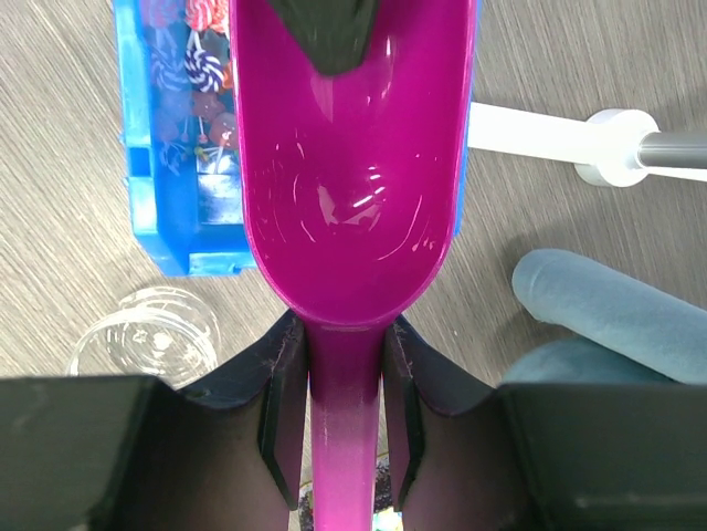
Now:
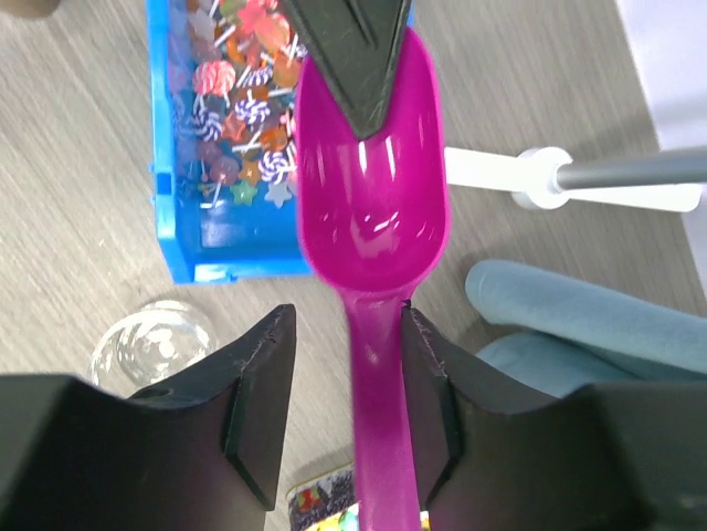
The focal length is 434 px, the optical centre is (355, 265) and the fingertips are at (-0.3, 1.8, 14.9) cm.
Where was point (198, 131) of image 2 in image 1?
[194, 79]
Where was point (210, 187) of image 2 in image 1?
[210, 151]
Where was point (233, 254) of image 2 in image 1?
[236, 240]
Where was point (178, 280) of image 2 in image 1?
[168, 273]
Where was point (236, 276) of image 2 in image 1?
[240, 267]
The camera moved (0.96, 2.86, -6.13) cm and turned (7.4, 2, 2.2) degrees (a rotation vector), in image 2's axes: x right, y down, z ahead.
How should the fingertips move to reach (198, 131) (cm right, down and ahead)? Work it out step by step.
In image 1: (194, 79)
Lens distortion: small
Corrected for the turn = (194, 79) rotated by (-7.4, -2, -2.2) degrees = (178, 146)
Disparity in x = 178 − 198 = -20 px
Pixels from centre = 178 − 355 = -177 px
Depth = (focal length × move right − pixels from centre × move ahead) / disparity = (434 × 0.96 − (-177) × (-6.13)) / (-20) = (416.64 − 1085.01) / (-20) = -668.37 / (-20) = 33.4 cm
Right of the camera = (x − centre x) × depth / focal length = (198 − 355) × 33.4 / 434 = -12.1 cm
Down from the camera = (y − centre y) × depth / focal length = (131 − 265) × 33.4 / 434 = -10.3 cm
From the fingertips = (right, down, depth) − fingertips = (-12.1, -10.3, 33.4) − (-0.3, 1.8, 14.9) = (-11.8, -12.1, 18.5) cm
Between the fingers? no
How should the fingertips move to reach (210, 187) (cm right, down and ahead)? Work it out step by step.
In image 1: (210, 151)
Lens distortion: small
Corrected for the turn = (210, 151) rotated by (-7.4, -2, -2.2) degrees = (194, 214)
Disparity in y = 214 − 187 = 27 px
Pixels from centre = 214 − 265 = -51 px
Depth = (focal length × move down − pixels from centre × move ahead) / disparity = (434 × 2.86 − (-51) × (-6.13)) / 27 = (1241.24 − 312.63) / 27 = 928.61 / 27 = 34.4 cm
Right of the camera = (x − centre x) × depth / focal length = (210 − 355) × 34.4 / 434 = -11.5 cm
Down from the camera = (y − centre y) × depth / focal length = (187 − 265) × 34.4 / 434 = -6.2 cm
From the fingertips = (right, down, depth) − fingertips = (-11.5, -6.2, 34.4) − (-0.3, 1.8, 14.9) = (-11.2, -8.0, 19.5) cm
Between the fingers? no
